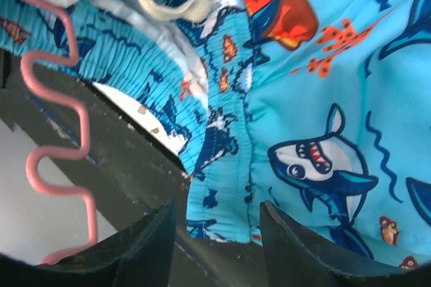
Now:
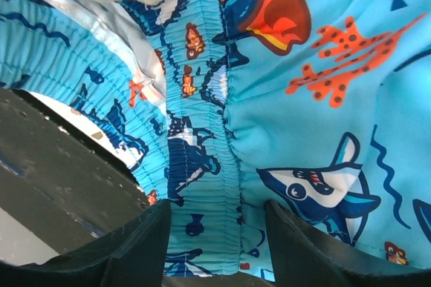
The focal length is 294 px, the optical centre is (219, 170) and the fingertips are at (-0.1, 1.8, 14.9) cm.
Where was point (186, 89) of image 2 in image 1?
[222, 86]
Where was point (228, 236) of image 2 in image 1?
[237, 212]
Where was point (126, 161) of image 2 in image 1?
[175, 146]
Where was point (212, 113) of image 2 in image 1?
[238, 99]
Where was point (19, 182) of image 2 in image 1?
[95, 169]
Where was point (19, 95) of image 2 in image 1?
[103, 100]
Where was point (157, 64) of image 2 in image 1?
[201, 69]
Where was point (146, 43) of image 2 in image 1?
[194, 52]
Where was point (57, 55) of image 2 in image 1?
[132, 60]
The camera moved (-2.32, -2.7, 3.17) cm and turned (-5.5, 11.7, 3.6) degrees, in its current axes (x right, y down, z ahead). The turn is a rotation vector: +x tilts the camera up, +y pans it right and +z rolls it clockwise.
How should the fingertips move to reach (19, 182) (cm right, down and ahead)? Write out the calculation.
Same point in image 1: (95, 169)
Lens distortion: small
Corrected for the turn = (95, 169) rotated by (5.5, -11.7, -3.6) degrees = (15, 150)
Shift in y = 150 - 182 = -32 px
Pixels from centre = 150 - 170 = -20 px
Depth = (focal length · move down - pixels from centre · move ahead) / shift = (294 · (-2.7) - (-20) · 3.17) / (-32) = (-793.8 - (-63.4)) / (-32) = -730.4 / (-32) = 22.8 cm
Right of the camera ≈ -15.7 cm
Down from the camera ≈ 0.9 cm
From the fingertips = (right, down, depth) - fingertips = (-15.7, 0.9, 22.8) - (-0.1, 1.8, 14.9) = (-15.6, -0.9, 7.9) cm
Is that point where the fingertips would close? no
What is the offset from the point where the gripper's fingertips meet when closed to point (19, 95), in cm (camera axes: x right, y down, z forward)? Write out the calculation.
Same point in image 1: (103, 100)
Lens distortion: small
Corrected for the turn = (103, 100) rotated by (5.5, -11.7, -3.6) degrees = (16, 70)
Shift in y = 70 - 95 = -25 px
Pixels from centre = 70 - 170 = -100 px
Depth = (focal length · move down - pixels from centre · move ahead) / shift = (294 · (-2.7) - (-100) · 3.17) / (-25) = (-793.8 - (-317)) / (-25) = -476.8 / (-25) = 19.1 cm
Right of the camera ≈ -13.2 cm
Down from the camera ≈ -5.0 cm
From the fingertips = (right, down, depth) - fingertips = (-13.2, -5.0, 19.1) - (-0.1, 1.8, 14.9) = (-13.1, -6.8, 4.2) cm
Is that point where the fingertips would close? no
